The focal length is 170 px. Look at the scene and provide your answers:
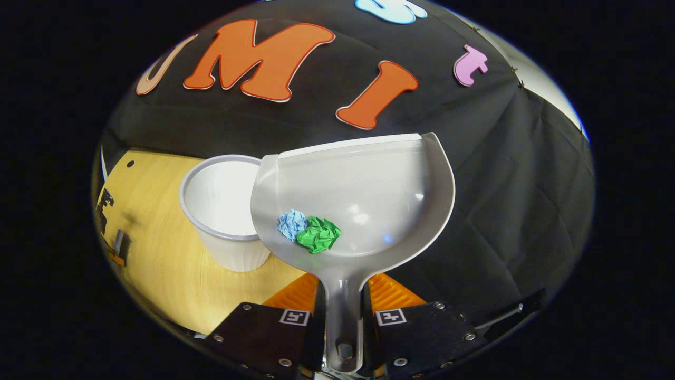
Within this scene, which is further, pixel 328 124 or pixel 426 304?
pixel 328 124

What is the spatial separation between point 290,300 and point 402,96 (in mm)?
486

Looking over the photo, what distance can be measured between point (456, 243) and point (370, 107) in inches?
24.64

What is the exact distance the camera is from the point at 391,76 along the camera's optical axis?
0.295m

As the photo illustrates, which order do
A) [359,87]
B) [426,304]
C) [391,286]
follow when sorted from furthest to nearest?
[359,87] > [391,286] > [426,304]

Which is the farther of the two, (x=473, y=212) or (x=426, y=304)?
(x=473, y=212)

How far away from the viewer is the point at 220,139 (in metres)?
0.393

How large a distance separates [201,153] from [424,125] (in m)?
0.733

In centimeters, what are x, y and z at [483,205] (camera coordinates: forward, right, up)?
(46.7, 55.4, -4.9)

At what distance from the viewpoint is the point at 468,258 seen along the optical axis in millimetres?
487

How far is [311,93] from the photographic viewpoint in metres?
0.326

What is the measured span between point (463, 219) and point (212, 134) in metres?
0.922

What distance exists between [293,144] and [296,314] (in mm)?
469

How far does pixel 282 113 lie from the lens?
1.188 ft

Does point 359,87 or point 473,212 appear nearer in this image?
point 359,87

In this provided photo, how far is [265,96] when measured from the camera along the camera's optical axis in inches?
12.39

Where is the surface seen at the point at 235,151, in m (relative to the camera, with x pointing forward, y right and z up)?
(0.448, -0.327, 0.152)

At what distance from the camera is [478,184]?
0.479 metres

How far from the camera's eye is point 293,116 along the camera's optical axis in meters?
0.376

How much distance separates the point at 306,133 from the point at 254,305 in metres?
0.447

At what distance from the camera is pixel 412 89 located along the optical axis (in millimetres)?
326

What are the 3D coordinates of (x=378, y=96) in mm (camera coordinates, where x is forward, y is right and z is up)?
(345, 99, 275)

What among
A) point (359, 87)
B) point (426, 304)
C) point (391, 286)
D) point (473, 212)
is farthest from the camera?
point (473, 212)
